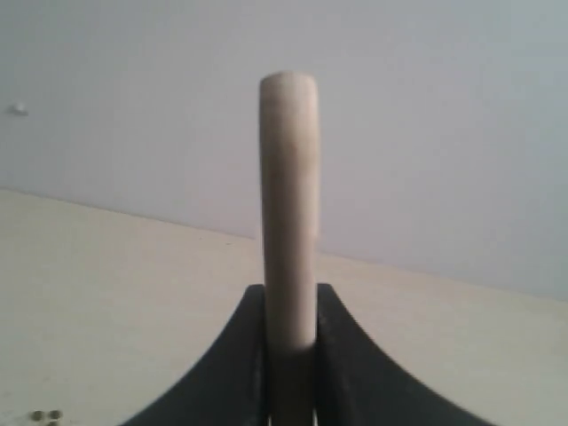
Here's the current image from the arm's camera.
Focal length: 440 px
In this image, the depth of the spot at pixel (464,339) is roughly 55.5 cm.
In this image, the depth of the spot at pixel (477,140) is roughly 58.3 cm.
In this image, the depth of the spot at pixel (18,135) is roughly 57.8 cm.
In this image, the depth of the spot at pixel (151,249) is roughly 60.0 cm.
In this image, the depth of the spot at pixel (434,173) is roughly 60.5 cm.
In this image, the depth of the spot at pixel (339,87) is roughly 55.2 cm.
